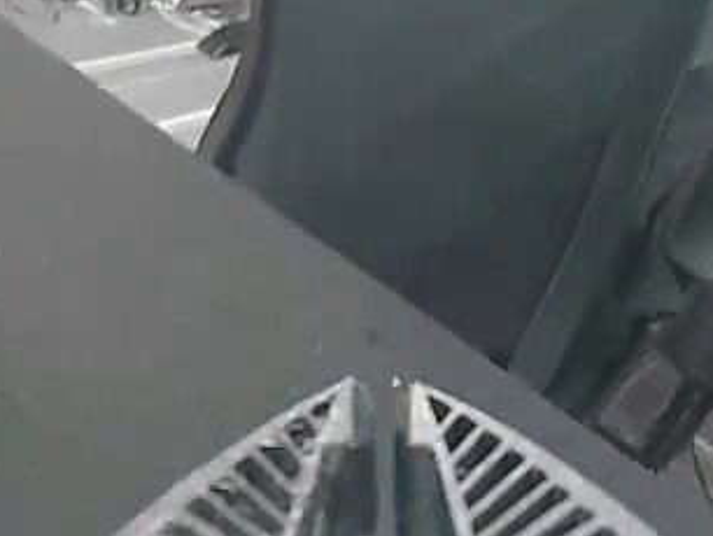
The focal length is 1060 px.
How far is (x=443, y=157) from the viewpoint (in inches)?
28.65

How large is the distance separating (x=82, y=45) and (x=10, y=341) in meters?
1.71

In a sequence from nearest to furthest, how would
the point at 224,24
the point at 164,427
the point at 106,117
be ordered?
the point at 164,427 < the point at 106,117 < the point at 224,24

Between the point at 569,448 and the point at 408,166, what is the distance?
31.2 centimetres

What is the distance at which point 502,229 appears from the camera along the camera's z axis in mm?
741

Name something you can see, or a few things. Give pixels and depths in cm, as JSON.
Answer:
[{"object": "dark chair", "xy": [471, 75], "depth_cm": 68.1}]

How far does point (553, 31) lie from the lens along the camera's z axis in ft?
2.10

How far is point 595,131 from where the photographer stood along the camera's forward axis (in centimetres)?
66.8

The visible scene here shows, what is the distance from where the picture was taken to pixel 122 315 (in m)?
0.48

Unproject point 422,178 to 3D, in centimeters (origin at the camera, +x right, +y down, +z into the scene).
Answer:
(4.7, -6.4, 74.7)

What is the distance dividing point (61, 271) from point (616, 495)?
0.884ft

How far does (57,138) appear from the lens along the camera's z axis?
0.58 meters

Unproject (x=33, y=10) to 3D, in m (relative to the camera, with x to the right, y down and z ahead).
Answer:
(-0.628, -0.505, 2.127)

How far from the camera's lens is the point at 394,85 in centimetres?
71.8

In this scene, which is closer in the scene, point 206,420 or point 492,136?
point 206,420

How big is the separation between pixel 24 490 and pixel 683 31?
0.44m

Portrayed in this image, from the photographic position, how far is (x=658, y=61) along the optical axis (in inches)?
24.70

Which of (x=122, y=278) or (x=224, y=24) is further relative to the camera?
(x=224, y=24)
